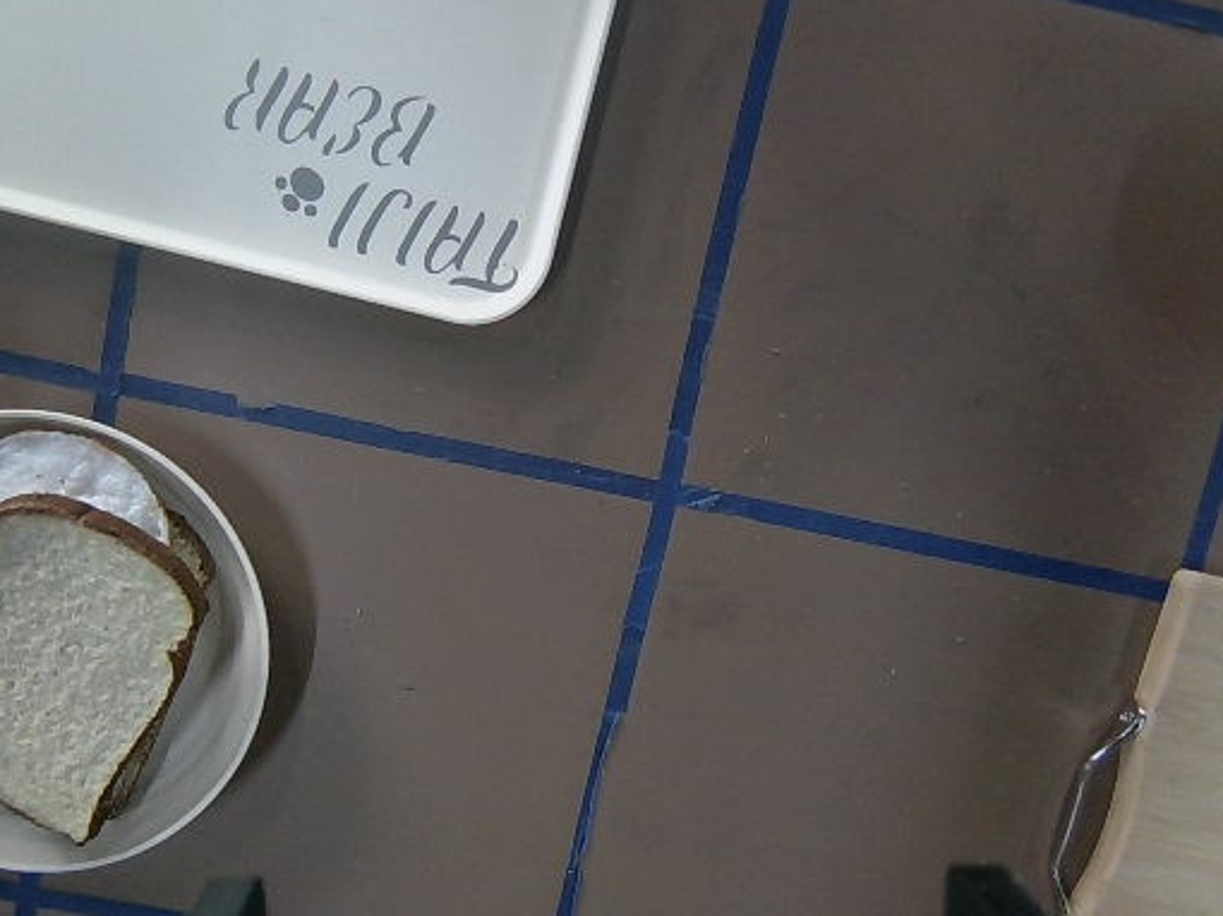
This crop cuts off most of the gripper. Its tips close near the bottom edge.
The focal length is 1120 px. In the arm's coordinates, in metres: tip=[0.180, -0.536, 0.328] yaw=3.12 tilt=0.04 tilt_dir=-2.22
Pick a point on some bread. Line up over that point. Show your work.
Bread: pixel (39, 667)
Where the gripper would land: (528, 566)
Offset right in the picture ≈ -0.202 m
Offset up in the picture ≈ -0.032 m
Picture right, in the arm's axes = (cos(yaw), sin(yaw)) = (cos(3.12), sin(3.12)) = (-1.000, 0.022)
Picture up, in the arm's axes = (-sin(yaw), cos(yaw)) = (-0.022, -1.000)
Move = offset right · picture right + offset up · picture up = -0.202 · (-1.000, 0.022) + (-0.032) · (-0.022, -1.000) = (0.203, 0.028) m
New position = tip + move = (0.180, -0.536) + (0.203, 0.028) = (0.383, -0.508) m
Distance to move = √(0.203² + 0.028²) = 0.205 m
Lined up already (within 0.02 m)? 0.205 ≥ 0.02, so no
